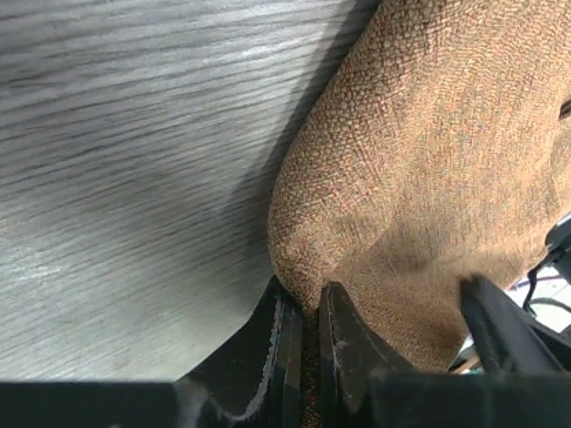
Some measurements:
greater camera distance (the plain brown fabric napkin at pixel [524, 90], point [132, 91]) ... The plain brown fabric napkin at pixel [524, 90]
range the plain brown fabric napkin at pixel [524, 90] to point [524, 150] ... 4 cm
point [396, 145] z distance from camera ... 12 cm
closest to lens, point [462, 103] or point [551, 197] ... Point [462, 103]
distance from camera to point [524, 150] ... 18 cm
